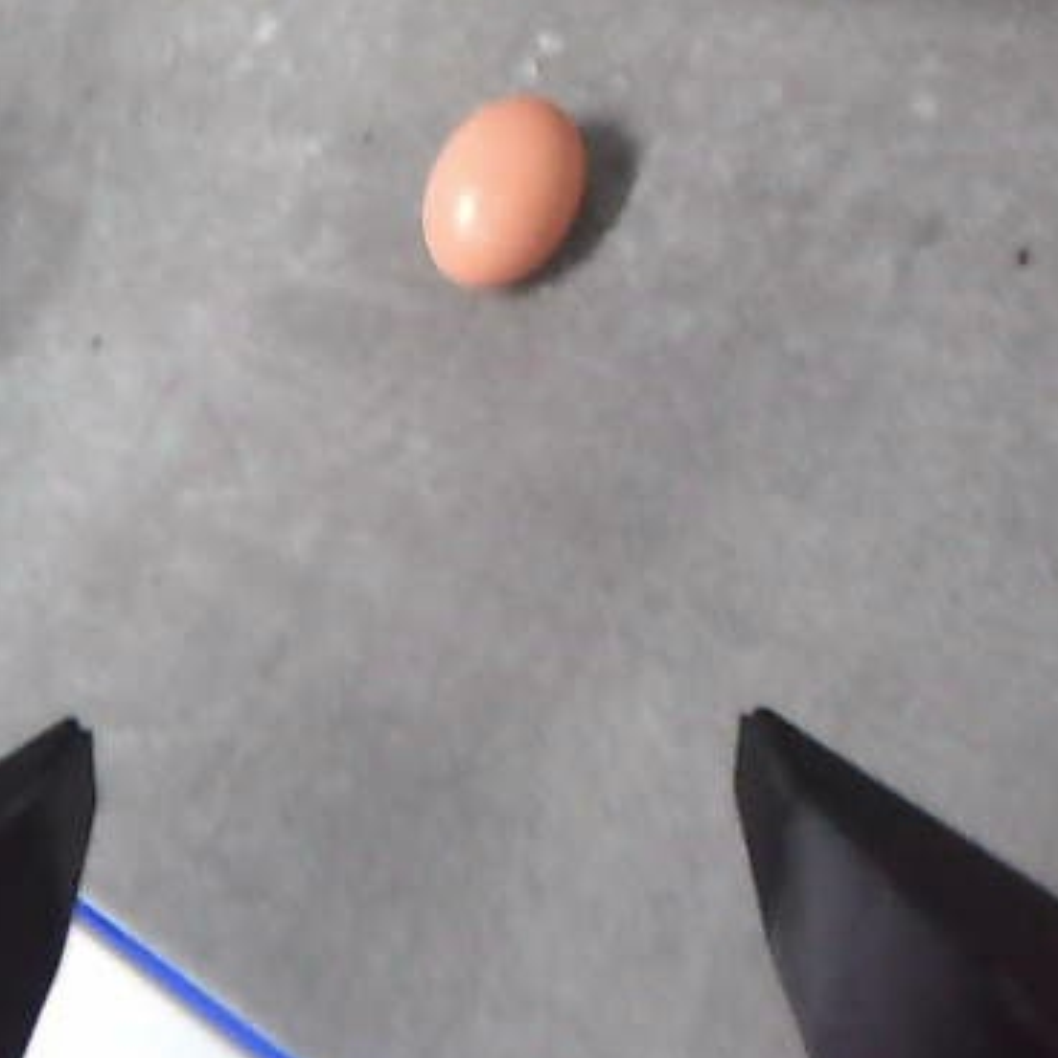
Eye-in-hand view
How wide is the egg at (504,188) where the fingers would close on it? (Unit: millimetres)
45

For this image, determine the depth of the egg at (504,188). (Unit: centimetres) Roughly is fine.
36

